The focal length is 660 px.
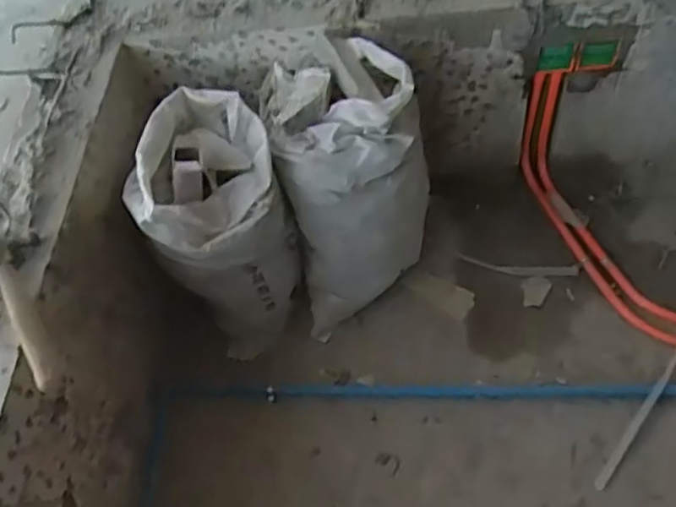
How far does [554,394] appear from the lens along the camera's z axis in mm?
1360

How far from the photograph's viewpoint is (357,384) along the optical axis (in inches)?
56.10

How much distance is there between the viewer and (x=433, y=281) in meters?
1.513

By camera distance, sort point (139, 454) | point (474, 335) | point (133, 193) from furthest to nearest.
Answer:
point (474, 335) → point (139, 454) → point (133, 193)

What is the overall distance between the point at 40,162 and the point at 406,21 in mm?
726

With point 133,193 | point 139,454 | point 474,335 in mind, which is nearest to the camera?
point 133,193

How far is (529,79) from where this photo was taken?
1.380 meters

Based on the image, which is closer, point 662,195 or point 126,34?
point 126,34

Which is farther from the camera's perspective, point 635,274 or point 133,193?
point 635,274

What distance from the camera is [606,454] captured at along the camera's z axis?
1.289 meters

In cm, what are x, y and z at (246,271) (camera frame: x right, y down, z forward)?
(-18.5, 3.7, 133.1)

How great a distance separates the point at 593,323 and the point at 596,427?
225 millimetres

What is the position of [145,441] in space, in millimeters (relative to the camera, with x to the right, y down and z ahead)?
(-385, 376, 1323)

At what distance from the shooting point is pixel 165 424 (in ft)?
4.450

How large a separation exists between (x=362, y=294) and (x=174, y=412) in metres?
0.460

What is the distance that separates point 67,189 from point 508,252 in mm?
959

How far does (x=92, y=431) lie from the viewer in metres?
1.176

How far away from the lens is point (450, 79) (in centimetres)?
139.6

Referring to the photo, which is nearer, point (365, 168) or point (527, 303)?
point (365, 168)

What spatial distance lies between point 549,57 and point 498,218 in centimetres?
39.7

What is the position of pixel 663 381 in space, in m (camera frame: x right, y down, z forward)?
(0.651, 0.256, 1.320)

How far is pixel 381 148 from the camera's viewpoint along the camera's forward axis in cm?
123.0

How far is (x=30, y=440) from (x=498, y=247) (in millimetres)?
1049
